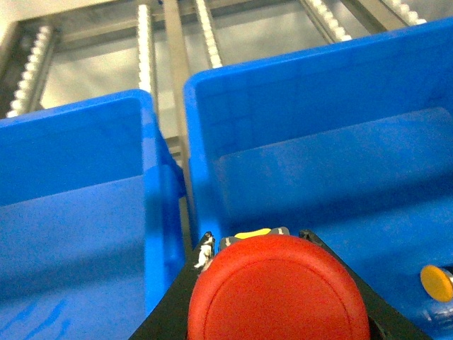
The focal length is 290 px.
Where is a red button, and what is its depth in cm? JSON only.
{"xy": [277, 292], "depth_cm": 6.1}
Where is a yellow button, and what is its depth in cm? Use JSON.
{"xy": [437, 282], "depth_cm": 31.2}
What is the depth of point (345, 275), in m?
0.066
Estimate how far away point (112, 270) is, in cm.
39.5
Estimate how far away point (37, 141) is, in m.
0.354
